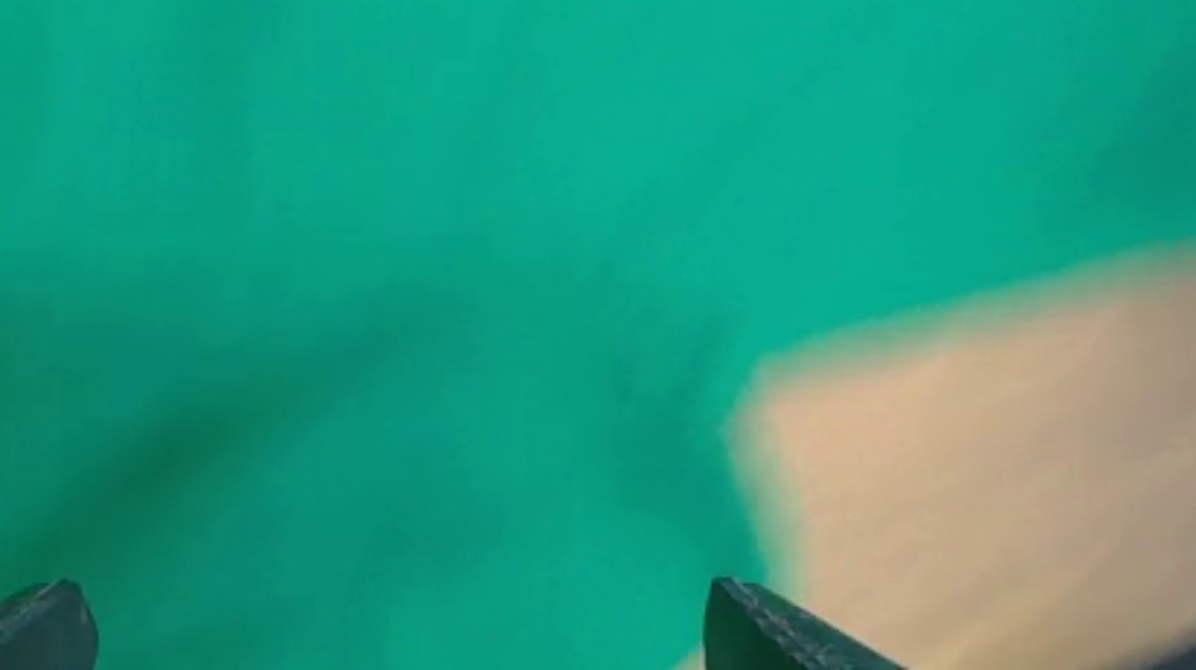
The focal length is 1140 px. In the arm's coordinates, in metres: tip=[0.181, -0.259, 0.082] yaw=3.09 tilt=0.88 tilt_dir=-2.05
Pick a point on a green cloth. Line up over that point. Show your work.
Green cloth: at (262, 204)
Spot straight below the gripper: (241, 532)
Error right in the picture ≈ 0.005 m
Error up in the picture ≈ 0.060 m
Picture right, in the arm's axes = (cos(yaw), sin(yaw)) = (cos(3.09), sin(3.09)) = (-0.999, 0.052)
Picture up, in the arm's axes = (-sin(yaw), cos(yaw)) = (-0.052, -0.999)
Move = error right × picture right + error up × picture up = 0.005 × (-0.999, 0.052) + 0.060 × (-0.052, -0.999) = (-0.008, -0.060) m
Goal = tip + move = (0.181, -0.259) + (-0.008, -0.060) = (0.173, -0.319) m
Length of the move = √((-0.008)² + (-0.060)²) = 0.061 m
Already lined up (within 0.02 m)? 0.061 ≥ 0.02, so no
